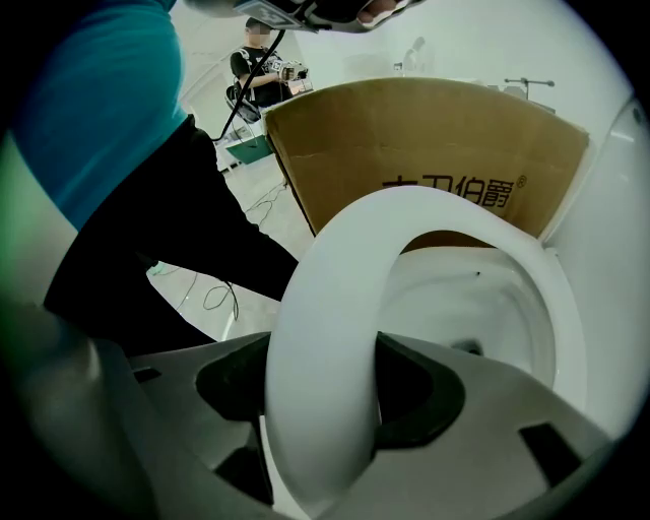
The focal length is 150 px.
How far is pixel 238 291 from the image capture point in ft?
2.856

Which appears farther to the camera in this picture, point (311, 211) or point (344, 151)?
point (311, 211)

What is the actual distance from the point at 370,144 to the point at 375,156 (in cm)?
2.8

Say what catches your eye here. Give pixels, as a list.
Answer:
- bowl (477, 304)

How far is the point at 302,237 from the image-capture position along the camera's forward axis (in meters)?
0.987

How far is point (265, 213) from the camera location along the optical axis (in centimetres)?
130.2

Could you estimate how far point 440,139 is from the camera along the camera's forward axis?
0.209m

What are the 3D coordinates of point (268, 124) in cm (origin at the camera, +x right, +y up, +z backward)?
(-12.5, 28.4, -25.0)

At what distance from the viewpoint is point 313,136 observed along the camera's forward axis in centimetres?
26.6

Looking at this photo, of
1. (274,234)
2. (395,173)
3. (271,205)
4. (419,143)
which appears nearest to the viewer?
(419,143)

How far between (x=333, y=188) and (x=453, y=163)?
279 mm

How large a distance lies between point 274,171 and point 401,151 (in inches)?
85.91

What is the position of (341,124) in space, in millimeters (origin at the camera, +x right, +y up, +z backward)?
(27, 256, -237)

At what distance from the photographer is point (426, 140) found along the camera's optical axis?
0.221 meters

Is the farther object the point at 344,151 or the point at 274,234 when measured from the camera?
the point at 274,234

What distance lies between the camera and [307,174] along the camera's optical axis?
1.118 ft

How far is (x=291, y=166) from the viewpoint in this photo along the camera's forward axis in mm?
330

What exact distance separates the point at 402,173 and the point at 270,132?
0.990ft
